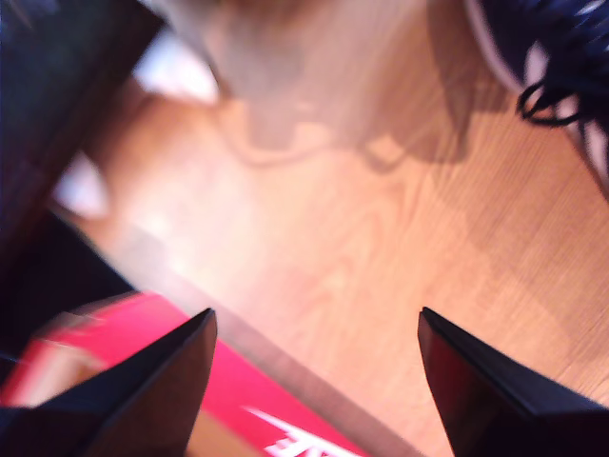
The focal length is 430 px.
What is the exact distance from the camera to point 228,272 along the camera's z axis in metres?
0.35

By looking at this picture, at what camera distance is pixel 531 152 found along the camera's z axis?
29.1cm

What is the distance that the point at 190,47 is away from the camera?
0.34 meters

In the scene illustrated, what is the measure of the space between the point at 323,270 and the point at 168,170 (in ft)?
0.49

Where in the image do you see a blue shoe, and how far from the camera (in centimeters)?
(557, 57), 23.5 centimeters

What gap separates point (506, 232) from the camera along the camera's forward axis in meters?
0.30

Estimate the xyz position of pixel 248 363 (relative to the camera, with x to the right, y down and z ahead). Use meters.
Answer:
(-0.049, 0.107, 0.344)

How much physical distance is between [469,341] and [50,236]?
38.1 centimetres

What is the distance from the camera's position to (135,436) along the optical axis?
0.276 feet

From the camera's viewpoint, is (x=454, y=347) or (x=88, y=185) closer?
(x=454, y=347)

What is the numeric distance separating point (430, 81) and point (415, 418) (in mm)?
242

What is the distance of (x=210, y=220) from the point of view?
34.8 cm

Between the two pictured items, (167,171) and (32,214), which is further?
(167,171)

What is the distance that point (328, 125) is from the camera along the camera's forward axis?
321mm

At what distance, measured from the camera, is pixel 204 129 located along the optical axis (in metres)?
0.34

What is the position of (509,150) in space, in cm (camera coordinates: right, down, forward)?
(13.5, -5.2, 29.4)

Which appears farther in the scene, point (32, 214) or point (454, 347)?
point (32, 214)

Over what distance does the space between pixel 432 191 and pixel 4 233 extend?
263mm
